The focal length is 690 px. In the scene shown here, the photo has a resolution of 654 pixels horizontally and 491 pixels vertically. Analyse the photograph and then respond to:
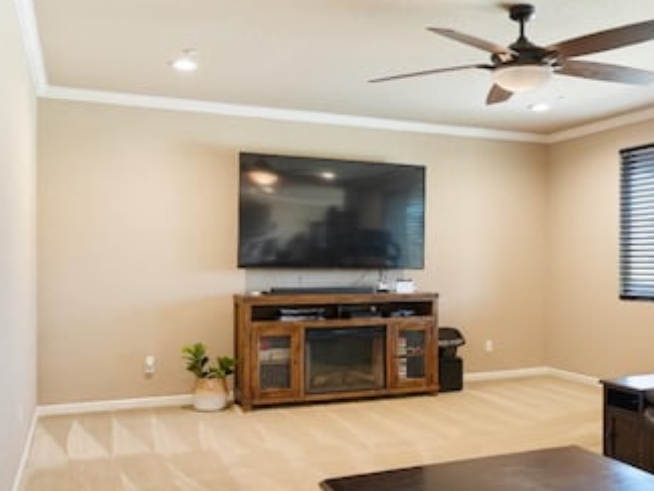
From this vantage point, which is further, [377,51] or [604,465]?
[377,51]

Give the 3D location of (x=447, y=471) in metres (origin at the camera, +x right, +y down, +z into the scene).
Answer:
(0.48, 0.89, 2.62)

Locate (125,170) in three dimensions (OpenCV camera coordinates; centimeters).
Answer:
(-165, -61, 613)

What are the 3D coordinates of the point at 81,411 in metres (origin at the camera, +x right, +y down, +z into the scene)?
(-1.98, 1.37, 5.87)

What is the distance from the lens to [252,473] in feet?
13.3

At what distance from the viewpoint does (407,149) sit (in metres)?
7.02

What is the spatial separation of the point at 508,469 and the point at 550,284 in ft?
16.9

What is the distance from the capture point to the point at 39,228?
585 centimetres

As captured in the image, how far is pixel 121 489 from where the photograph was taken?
151 inches

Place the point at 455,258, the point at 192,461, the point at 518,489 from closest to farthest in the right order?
the point at 518,489
the point at 192,461
the point at 455,258

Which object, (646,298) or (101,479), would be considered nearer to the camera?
(101,479)

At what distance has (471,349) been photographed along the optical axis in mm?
7108

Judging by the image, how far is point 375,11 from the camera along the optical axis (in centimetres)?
397

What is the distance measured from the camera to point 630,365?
6172 mm

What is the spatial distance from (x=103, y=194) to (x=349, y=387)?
263 cm

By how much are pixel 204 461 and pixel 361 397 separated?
2095mm

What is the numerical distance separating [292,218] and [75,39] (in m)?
2.36

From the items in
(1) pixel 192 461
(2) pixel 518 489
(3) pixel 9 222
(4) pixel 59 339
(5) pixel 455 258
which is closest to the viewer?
(2) pixel 518 489

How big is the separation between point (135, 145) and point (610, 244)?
4.49 metres

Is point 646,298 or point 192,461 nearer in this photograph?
point 192,461

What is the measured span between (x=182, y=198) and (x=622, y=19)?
3883 millimetres

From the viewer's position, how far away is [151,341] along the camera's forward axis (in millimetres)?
6121

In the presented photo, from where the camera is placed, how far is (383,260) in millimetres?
6689
